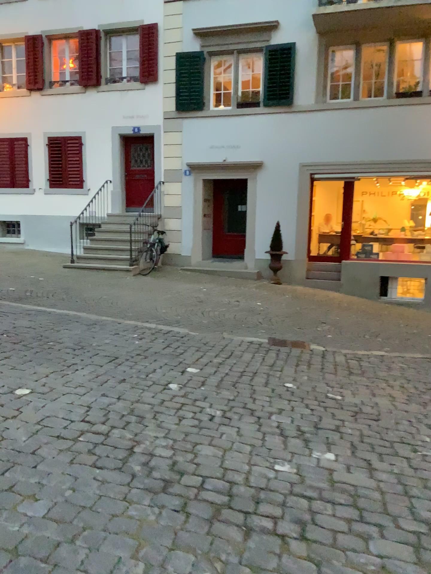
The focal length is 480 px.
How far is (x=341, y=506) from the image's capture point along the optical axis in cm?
237

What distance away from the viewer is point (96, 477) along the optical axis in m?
2.42

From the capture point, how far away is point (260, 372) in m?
4.66

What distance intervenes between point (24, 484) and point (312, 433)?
1.88m

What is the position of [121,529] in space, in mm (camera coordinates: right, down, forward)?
(-398, 1060, 2027)

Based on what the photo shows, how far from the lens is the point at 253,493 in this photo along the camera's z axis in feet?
7.97

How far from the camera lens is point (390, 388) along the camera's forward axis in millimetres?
4543

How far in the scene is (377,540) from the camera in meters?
2.13

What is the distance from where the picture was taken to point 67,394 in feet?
11.6

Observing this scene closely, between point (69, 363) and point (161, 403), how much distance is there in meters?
1.20

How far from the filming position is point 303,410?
373 cm

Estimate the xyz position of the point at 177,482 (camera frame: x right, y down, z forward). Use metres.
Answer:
(-0.19, 1.04, 2.46)

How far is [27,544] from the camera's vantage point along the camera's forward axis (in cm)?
189

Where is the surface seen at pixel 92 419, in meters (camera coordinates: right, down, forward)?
(-0.81, 0.92, 3.14)

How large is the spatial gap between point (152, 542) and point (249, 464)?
2.99ft
